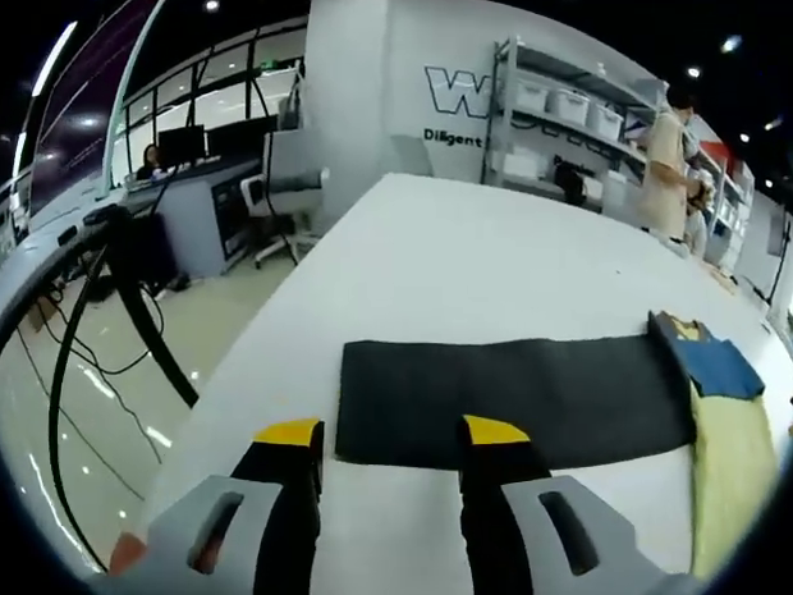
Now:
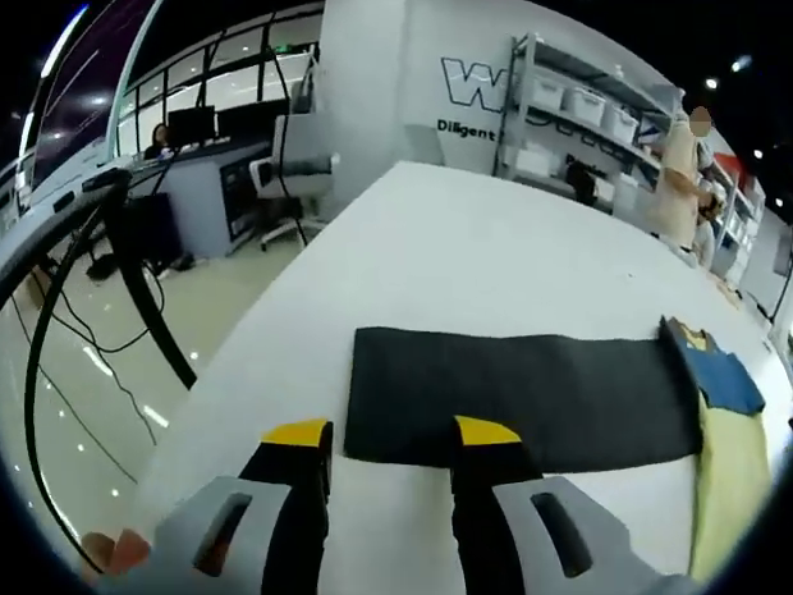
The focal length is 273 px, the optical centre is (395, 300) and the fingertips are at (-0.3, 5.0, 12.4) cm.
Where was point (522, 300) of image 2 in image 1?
[508, 305]
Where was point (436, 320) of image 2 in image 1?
[424, 330]
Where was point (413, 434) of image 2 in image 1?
[403, 439]
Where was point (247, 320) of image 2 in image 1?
[244, 338]
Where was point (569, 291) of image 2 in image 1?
[556, 293]
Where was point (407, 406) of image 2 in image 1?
[396, 413]
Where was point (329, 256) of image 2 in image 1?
[321, 271]
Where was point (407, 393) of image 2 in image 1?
[396, 401]
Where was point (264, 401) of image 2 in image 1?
[260, 414]
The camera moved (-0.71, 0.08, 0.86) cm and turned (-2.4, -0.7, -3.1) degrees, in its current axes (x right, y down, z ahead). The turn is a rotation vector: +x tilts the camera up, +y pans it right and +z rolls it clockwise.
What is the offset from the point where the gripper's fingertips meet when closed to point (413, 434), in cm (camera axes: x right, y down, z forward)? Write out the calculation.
In image 1: (403, 439)
Lens distortion: too large to triangulate
Depth by eye ≈ 12.9 cm
Right of the camera ≈ 1.0 cm
Down from the camera ≈ 6.9 cm
From the fingertips = (right, down, depth) - fingertips = (1.0, 6.9, 12.9) - (-0.3, 5.0, 12.4) = (1.3, 1.9, 0.5) cm
Between the fingers? no
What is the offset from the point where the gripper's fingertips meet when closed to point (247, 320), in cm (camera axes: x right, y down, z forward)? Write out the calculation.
In image 1: (244, 338)
Lens distortion: too large to triangulate
Depth by eye ≈ 18.6 cm
Right of the camera ≈ -11.3 cm
Down from the camera ≈ 1.5 cm
From the fingertips = (right, down, depth) - fingertips = (-11.3, 1.5, 18.6) - (-0.3, 5.0, 12.4) = (-11.0, -3.5, 6.2) cm
Between the fingers? no
